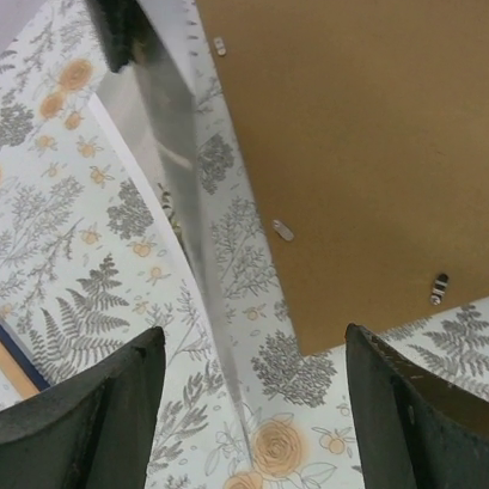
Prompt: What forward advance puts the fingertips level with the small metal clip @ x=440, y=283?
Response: 130 mm

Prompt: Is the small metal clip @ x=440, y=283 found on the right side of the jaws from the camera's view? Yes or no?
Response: yes

